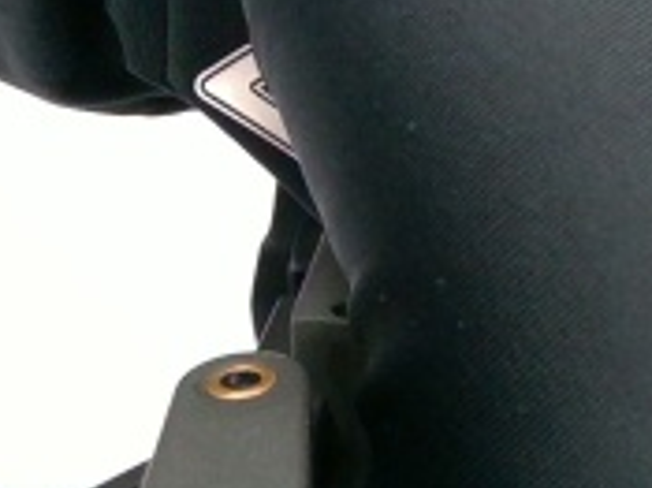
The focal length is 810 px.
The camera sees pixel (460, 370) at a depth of 6.6 centimeters.
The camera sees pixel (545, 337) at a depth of 6.3 centimeters.
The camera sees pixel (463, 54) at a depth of 6.2 centimeters.
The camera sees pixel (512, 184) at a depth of 6.2 centimeters.
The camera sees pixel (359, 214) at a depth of 7.0 centimeters.
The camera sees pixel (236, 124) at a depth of 11.6 centimeters.
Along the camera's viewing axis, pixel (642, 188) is 6.0 centimeters out.
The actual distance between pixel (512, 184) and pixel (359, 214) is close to 1.4 centimeters.
